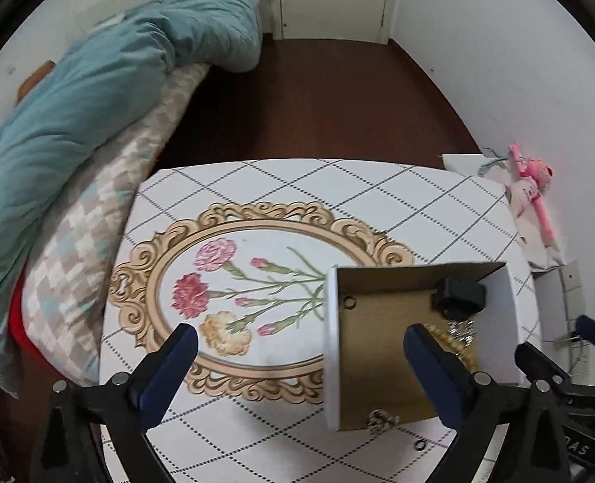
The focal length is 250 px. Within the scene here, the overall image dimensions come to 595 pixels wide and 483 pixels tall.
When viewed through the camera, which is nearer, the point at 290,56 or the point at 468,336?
the point at 468,336

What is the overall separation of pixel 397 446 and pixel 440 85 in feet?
5.175

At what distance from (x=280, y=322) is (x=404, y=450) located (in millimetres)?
189

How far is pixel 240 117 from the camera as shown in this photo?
3.384ft

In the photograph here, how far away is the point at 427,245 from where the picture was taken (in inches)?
10.34

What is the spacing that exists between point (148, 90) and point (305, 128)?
737 mm

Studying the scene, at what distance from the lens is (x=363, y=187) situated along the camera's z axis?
0.297 meters

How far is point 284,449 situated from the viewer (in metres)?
0.175

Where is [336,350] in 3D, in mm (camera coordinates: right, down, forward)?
(25, 72, 152)

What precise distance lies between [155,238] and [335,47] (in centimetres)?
190.4

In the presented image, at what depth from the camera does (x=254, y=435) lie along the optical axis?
0.181 metres

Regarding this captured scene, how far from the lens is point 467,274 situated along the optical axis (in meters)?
0.193

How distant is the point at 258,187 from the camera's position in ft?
0.983

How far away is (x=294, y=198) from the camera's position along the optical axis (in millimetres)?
291

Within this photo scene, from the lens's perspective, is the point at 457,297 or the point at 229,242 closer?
the point at 457,297

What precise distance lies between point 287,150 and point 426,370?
94.7cm

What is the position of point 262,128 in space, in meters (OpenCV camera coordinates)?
(-0.147, -0.485, 0.990)

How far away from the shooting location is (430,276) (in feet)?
0.656

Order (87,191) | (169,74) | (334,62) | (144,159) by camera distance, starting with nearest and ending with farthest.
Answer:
(87,191)
(144,159)
(169,74)
(334,62)

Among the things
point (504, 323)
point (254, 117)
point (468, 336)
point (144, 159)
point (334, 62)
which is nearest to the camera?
point (504, 323)

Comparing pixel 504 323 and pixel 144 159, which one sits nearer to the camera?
pixel 504 323

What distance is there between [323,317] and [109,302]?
0.835 ft

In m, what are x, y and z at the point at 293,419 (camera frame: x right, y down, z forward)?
(-0.004, 0.164, 0.189)
